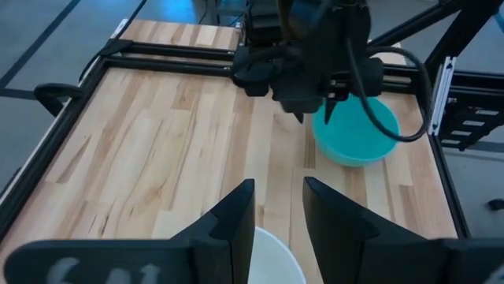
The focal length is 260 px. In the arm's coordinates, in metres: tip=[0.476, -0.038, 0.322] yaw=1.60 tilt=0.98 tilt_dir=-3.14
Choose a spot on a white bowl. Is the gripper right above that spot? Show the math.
White bowl: at (276, 268)
Going straight down, the gripper lands at: (258, 273)
Error right in the image ≈ 0.018 m
Error up in the image ≈ 0.003 m
Image right, in the arm's axes = (cos(yaw), sin(yaw)) = (cos(1.60), sin(1.60)) = (-0.029, 1.000)
Image up, in the arm's axes = (-sin(yaw), cos(yaw)) = (-1.000, -0.029)
Move = error right × image right + error up × image up = 0.018 × (-0.029, 1.000) + 0.003 × (-1.000, -0.029) = (-0.004, 0.018) m
Goal = tip + move = (0.476, -0.038) + (-0.004, 0.018) = (0.472, -0.020) m
Length of the move = √((-0.004)² + 0.018²) = 0.018 m
Lined up (within 0.02 m)? 0.018 < 0.02, so yes
